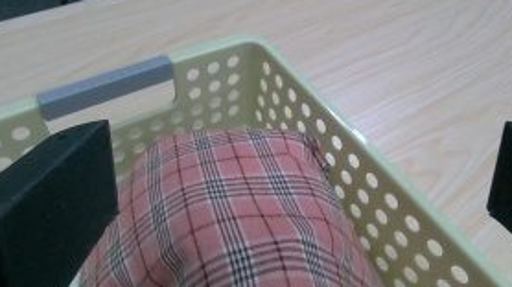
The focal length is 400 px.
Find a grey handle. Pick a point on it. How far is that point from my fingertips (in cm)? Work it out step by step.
Where the fingertips would meet: at (301, 135), depth ≈ 11.4 cm
Grey handle: at (89, 92), depth ≈ 23.2 cm
Forward = object depth - fingertip depth = 23.2 - 11.4 = 11.8 cm
Right of the fingertips ≈ -11.3 cm
Down from the fingertips ≈ -1.7 cm
Straight-line distance = √(forward² + right² + down²) = √(11.8² + (-11.3)² + (-1.7)²) = 16.4 cm
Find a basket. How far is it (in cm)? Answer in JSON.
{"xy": [242, 89], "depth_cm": 29.8}
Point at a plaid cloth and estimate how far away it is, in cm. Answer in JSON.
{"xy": [227, 251], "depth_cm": 16.7}
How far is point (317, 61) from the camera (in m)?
0.397
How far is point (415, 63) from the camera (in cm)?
40.6
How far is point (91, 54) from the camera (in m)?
0.384
